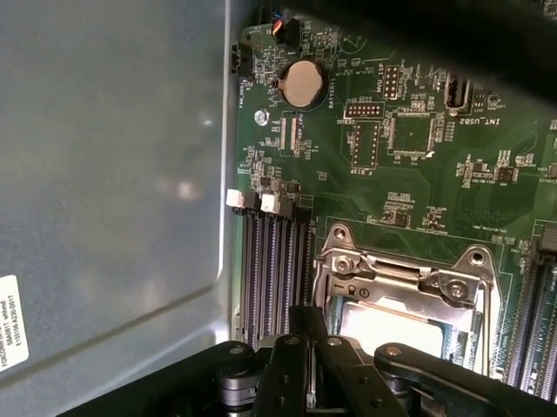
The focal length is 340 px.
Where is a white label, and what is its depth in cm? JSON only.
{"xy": [14, 349], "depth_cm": 10.8}
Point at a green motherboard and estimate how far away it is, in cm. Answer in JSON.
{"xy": [428, 180], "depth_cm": 13.6}
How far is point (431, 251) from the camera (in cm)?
13.9
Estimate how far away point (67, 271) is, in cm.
11.9
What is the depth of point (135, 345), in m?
0.15
